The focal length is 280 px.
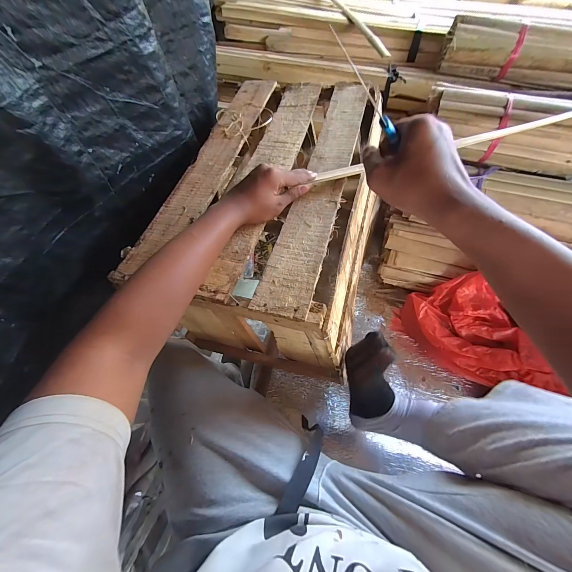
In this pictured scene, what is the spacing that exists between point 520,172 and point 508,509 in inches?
27.78

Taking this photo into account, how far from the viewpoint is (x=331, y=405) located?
626mm

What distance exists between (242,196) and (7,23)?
36.6 cm

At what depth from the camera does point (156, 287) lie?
1.021 feet

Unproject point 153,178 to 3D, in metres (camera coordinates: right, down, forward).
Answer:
(-0.294, -0.240, 0.621)

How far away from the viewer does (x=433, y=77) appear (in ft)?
2.892

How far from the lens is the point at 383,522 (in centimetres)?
36.0

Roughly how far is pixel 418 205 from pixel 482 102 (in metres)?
0.591

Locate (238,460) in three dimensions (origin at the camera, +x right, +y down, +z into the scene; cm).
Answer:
(-7.2, 26.5, 42.6)

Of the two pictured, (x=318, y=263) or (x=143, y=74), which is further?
(x=143, y=74)

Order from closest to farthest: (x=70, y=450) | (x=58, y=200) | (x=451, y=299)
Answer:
1. (x=70, y=450)
2. (x=58, y=200)
3. (x=451, y=299)

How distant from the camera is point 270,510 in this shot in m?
0.374

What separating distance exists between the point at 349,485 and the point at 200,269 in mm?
367

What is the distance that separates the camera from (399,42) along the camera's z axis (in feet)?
3.021

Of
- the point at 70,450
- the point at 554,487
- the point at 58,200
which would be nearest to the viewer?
the point at 70,450

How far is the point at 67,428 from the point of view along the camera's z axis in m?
0.208

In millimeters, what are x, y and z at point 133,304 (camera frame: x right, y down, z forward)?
(-159, 19, 292)

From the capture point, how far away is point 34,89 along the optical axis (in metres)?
0.402

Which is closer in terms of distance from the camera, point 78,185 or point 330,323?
point 330,323

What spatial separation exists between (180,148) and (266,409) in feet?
1.945

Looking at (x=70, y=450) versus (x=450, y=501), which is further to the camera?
(x=450, y=501)

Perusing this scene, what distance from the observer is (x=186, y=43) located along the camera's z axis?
24.38 inches

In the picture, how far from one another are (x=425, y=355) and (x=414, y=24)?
3.411ft
